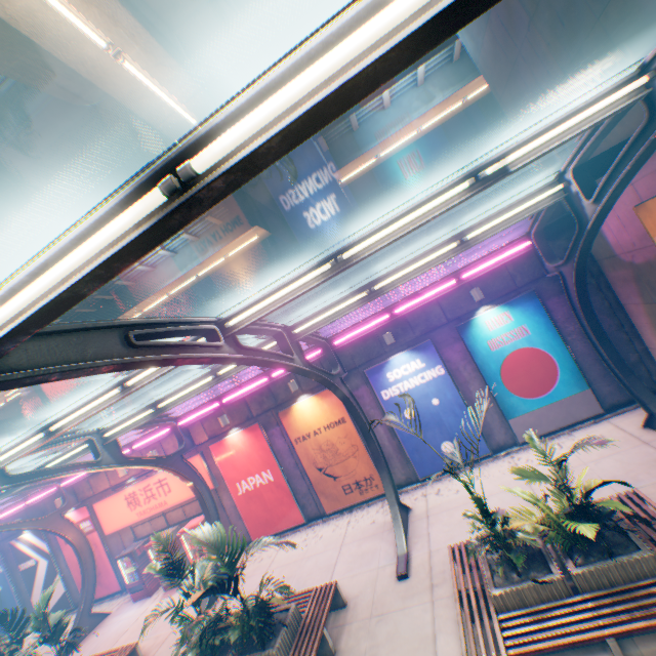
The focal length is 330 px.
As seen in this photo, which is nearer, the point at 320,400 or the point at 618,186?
the point at 618,186

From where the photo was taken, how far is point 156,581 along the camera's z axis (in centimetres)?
1435

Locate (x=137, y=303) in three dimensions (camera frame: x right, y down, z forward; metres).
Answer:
(-11.87, -1.50, 20.47)

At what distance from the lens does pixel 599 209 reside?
20.5ft

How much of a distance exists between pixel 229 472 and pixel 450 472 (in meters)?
10.6

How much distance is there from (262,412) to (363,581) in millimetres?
6804

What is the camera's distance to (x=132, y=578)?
14406mm

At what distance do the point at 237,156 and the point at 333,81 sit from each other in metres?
0.60

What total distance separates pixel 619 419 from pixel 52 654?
2267 cm

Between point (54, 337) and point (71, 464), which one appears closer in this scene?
point (54, 337)

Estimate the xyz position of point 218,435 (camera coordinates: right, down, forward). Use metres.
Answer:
(-4.65, 4.57, 13.98)

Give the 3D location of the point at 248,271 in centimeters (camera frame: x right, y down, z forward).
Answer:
(-871, -624, 3597)

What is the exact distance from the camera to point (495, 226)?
7.28 meters

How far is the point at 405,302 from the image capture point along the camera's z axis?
35.4ft

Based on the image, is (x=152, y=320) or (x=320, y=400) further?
(x=320, y=400)

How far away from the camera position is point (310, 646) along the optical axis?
6.61 m

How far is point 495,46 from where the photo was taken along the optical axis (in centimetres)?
948

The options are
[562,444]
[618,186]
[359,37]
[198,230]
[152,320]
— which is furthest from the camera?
[198,230]

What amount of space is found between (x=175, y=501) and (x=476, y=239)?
50.9ft

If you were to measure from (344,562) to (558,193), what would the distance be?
11083mm

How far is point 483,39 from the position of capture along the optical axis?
985 cm

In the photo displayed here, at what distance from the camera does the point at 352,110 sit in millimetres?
12961

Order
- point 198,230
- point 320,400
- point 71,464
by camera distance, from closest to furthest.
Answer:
1. point 71,464
2. point 320,400
3. point 198,230
